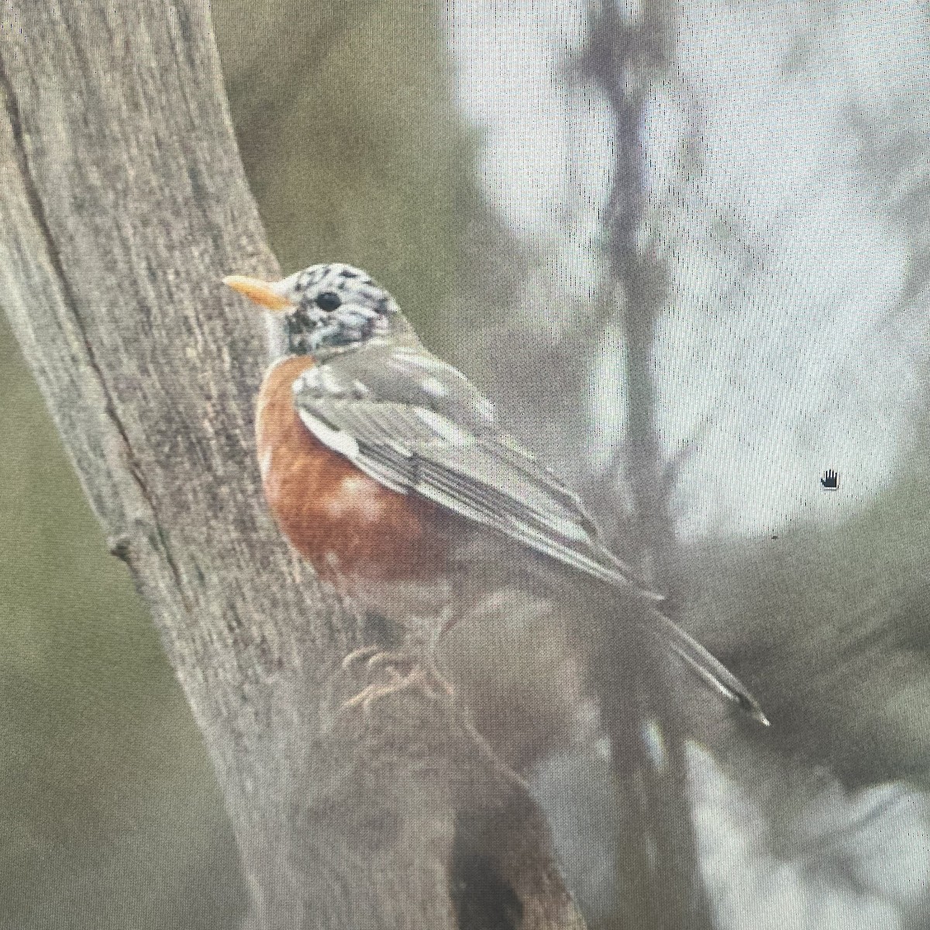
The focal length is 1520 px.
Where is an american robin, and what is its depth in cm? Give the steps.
Location: (421, 475)
Edges: (228, 282), (763, 721)
Apparent size = √((763 − 228)² + (721 − 282)²) = 692 px
Real size ≈ 23.0 cm
Distance = focal length × real size / apparent size = 1520 × 23.0 / 692 = 50.5 cm
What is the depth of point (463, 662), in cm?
50.9
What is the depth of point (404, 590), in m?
0.503
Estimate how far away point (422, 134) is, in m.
0.517
